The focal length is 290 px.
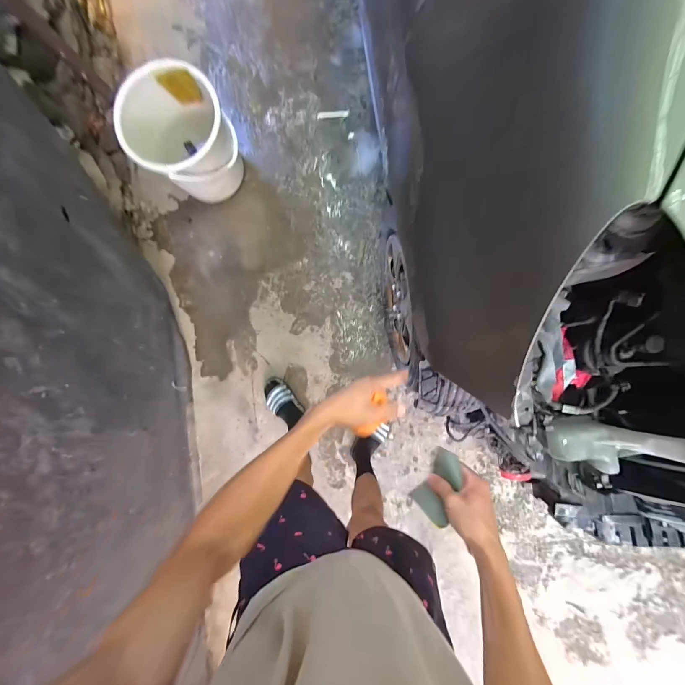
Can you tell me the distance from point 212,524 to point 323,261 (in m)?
1.020

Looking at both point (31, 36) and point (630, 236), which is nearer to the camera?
point (630, 236)

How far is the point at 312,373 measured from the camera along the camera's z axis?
3.952ft

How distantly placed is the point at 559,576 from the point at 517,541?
233 millimetres

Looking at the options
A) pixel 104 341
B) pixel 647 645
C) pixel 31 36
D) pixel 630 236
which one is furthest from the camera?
pixel 647 645

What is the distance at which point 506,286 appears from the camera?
411 mm

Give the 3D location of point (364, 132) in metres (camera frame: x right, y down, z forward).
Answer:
(0.091, -0.867, 1.203)

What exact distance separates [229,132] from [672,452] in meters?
1.446

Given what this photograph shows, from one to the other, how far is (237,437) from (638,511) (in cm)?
119.9

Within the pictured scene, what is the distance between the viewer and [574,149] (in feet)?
1.097

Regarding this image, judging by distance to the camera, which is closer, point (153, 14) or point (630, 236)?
point (630, 236)

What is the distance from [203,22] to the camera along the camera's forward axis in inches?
47.56

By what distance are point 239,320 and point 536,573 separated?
5.220 feet

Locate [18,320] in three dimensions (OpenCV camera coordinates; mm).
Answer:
(-1000, -67, 898)

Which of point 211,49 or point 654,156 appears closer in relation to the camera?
point 654,156

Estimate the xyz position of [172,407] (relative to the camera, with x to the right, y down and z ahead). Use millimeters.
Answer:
(-634, 242, 1082)

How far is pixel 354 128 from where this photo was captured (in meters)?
1.181

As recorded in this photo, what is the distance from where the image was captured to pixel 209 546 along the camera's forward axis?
312 mm

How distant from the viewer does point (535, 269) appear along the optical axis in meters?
0.386

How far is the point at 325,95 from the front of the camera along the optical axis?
1168 millimetres

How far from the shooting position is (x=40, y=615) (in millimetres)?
724

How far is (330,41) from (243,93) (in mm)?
404

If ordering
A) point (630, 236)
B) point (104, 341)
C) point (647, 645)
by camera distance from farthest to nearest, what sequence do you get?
1. point (647, 645)
2. point (104, 341)
3. point (630, 236)
